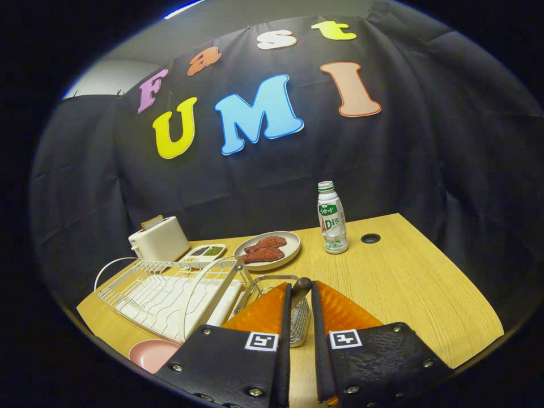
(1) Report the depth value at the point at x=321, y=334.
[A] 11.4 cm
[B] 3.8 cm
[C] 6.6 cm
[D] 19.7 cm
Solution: C
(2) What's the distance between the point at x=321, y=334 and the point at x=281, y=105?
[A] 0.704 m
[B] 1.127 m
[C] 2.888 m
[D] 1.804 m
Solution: A
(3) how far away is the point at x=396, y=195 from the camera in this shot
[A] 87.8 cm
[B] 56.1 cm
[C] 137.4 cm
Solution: B
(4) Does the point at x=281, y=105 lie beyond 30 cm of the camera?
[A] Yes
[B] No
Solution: A
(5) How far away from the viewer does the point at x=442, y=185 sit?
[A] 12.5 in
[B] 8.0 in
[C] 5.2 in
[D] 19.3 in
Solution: D
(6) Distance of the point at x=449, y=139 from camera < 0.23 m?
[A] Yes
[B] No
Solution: B
